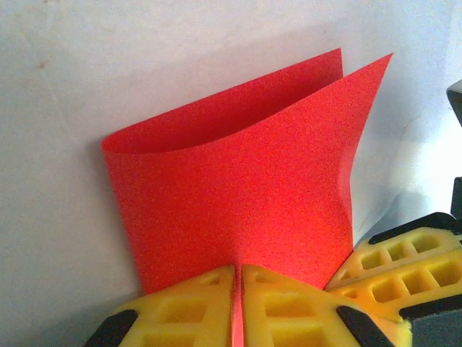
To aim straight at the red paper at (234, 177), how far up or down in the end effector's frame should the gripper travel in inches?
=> 1.4 in up
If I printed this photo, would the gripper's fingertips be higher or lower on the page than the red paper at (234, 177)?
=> lower
